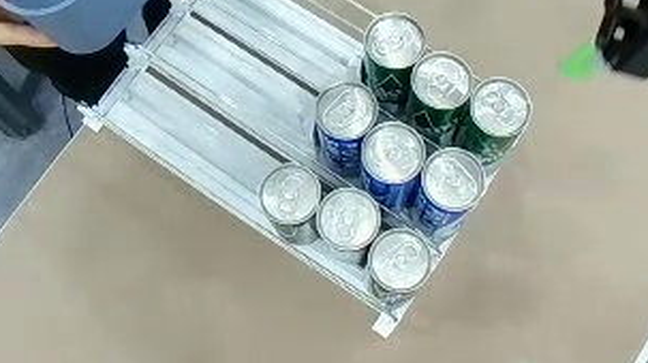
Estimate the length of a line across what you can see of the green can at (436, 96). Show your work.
Actual span ~ 4.6 cm
Edge pixels: (412, 91), (466, 103)
Span in the image = sqrt((466 - 412)**2 + (103 - 91)**2) = 55 px
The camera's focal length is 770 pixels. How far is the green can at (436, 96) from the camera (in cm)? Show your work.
Depth = focal length * actual span / span in the image = 770 * 4.6 / 55 = 64.4 cm
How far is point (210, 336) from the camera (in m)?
0.723
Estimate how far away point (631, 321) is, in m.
0.696
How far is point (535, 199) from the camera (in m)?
0.736
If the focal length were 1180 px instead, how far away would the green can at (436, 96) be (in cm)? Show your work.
Depth = focal length * actual span / span in the image = 1180 * 4.6 / 55 = 98.7 cm
